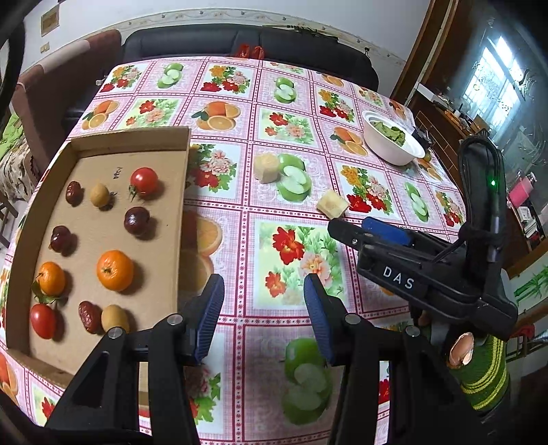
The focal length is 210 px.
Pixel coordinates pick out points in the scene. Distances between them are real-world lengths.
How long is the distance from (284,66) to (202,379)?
57.5 centimetres

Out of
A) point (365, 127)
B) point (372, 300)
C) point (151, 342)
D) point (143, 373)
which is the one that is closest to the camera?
point (151, 342)

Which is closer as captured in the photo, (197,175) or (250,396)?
(250,396)

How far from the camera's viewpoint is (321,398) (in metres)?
0.137

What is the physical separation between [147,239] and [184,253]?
42 millimetres

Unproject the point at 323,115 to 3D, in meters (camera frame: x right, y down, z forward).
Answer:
(0.125, -0.226, 0.384)

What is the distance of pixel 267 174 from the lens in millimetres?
250

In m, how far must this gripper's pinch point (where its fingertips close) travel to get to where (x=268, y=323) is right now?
0.069

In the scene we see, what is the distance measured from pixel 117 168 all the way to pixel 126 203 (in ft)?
0.229

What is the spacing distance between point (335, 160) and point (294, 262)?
0.631 feet

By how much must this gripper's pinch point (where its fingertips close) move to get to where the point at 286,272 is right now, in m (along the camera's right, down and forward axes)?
(0.023, 0.013, 0.074)

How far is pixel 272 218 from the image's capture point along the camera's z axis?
0.236 meters

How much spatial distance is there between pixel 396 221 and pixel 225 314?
0.267 meters

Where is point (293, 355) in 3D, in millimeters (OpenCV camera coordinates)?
(26, 116, 160)

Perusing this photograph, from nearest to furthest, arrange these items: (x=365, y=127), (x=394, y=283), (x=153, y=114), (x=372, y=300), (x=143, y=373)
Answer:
(x=394, y=283)
(x=143, y=373)
(x=372, y=300)
(x=153, y=114)
(x=365, y=127)

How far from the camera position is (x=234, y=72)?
1.184 ft

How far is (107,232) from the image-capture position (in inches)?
7.06

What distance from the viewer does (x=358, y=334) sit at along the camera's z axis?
0.067 m

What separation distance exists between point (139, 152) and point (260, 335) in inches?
10.87

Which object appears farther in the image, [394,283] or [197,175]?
[197,175]

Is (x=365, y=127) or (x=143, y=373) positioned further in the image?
(x=365, y=127)

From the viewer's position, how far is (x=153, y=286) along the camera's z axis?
16.6 cm

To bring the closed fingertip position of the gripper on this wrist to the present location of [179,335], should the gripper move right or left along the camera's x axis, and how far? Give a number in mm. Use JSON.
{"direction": "left", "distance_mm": 33}

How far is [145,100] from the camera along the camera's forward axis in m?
0.307

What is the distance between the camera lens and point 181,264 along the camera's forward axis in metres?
0.188

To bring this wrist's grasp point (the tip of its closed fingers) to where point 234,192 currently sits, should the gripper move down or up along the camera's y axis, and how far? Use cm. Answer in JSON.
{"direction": "up", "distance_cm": 7.3}

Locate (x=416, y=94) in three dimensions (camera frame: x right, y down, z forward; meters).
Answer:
(1.032, -0.875, 0.932)
